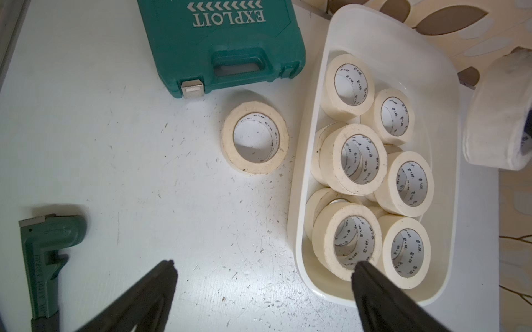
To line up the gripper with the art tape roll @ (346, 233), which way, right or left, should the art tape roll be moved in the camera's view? Left.
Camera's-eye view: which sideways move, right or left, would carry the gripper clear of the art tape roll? Left.
